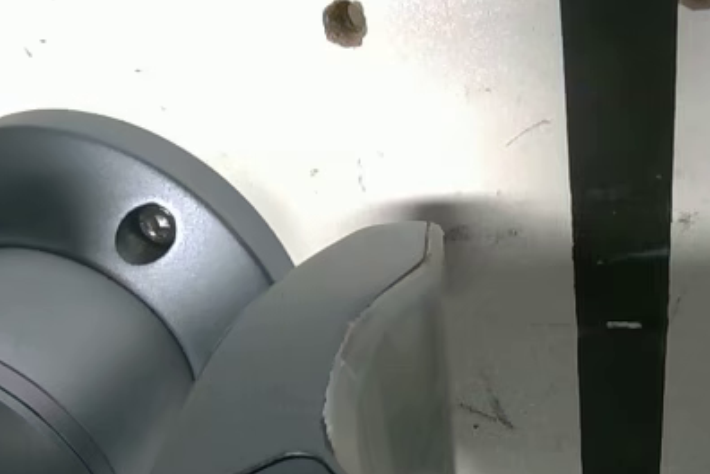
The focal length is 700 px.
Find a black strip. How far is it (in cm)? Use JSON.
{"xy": [621, 223], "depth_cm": 14.5}
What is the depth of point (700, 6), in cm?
12.0
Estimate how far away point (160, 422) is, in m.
0.151
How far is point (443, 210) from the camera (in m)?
0.151
